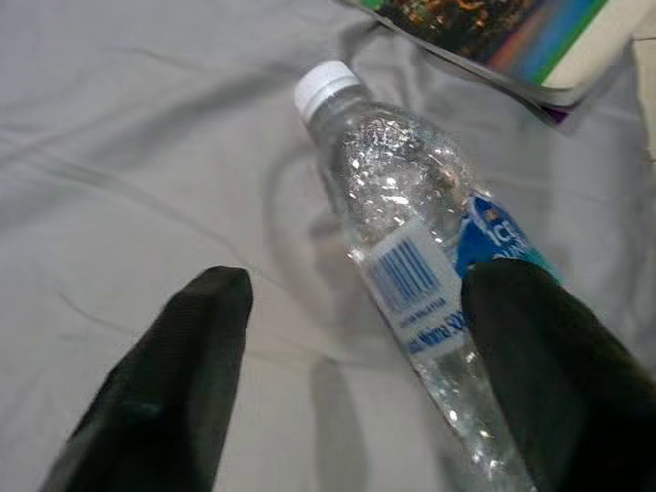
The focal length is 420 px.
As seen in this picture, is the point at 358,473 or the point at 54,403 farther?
the point at 54,403

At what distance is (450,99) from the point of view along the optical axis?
0.571ft

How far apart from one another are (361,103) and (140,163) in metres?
0.106

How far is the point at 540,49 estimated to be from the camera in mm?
168

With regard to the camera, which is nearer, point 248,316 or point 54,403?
point 248,316

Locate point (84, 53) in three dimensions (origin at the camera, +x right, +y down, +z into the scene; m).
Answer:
(-0.123, -0.095, 0.203)

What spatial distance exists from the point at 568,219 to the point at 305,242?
106 millimetres

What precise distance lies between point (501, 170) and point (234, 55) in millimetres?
130

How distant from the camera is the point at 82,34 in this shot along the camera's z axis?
20.5 cm

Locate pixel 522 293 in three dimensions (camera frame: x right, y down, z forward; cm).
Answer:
(3.6, 0.9, 7.9)

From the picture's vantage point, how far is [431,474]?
0.476 ft

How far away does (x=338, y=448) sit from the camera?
14.8 cm

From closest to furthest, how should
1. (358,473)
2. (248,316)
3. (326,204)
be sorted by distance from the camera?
1. (248,316)
2. (358,473)
3. (326,204)

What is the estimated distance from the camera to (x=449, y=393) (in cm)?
13.5

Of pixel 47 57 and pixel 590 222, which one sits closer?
pixel 590 222

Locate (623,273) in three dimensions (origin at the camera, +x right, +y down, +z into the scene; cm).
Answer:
(11.4, 1.1, 16.2)

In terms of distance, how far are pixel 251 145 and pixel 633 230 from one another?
0.162 metres

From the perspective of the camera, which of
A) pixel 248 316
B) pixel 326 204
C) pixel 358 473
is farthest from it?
pixel 326 204

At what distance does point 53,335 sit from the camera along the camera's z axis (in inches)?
7.12

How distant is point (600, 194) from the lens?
0.165 m

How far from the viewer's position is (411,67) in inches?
7.03

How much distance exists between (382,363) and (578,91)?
0.431 ft
